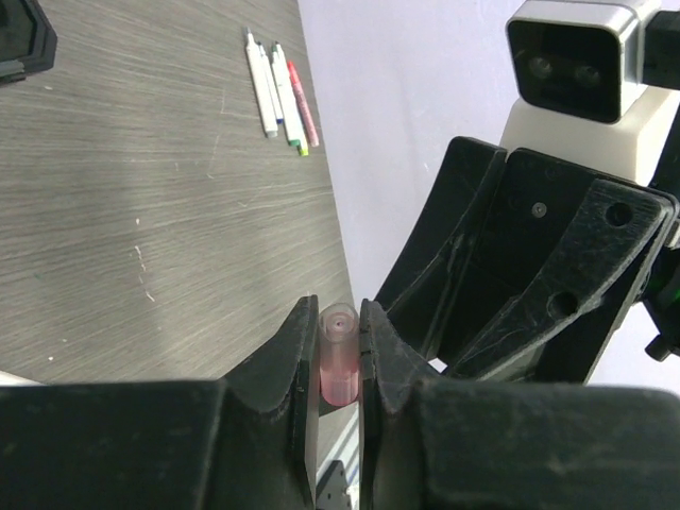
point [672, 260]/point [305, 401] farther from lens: point [672, 260]
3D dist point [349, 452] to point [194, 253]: 0.356 metres
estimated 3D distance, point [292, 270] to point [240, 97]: 0.185 metres
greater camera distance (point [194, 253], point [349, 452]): point [349, 452]
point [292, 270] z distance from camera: 0.504 metres
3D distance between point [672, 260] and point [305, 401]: 0.219 metres
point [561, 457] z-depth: 0.031 metres
